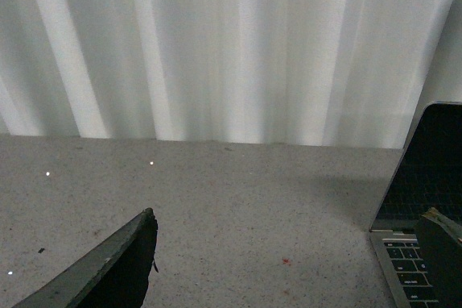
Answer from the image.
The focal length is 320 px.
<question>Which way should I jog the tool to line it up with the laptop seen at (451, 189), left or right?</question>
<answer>Right.</answer>
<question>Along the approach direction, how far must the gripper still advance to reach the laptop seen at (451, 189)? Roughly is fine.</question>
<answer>Around 23 centimeters.</answer>
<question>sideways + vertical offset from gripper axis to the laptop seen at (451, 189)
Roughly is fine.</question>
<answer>Right by 22 centimeters, down by 16 centimeters.</answer>
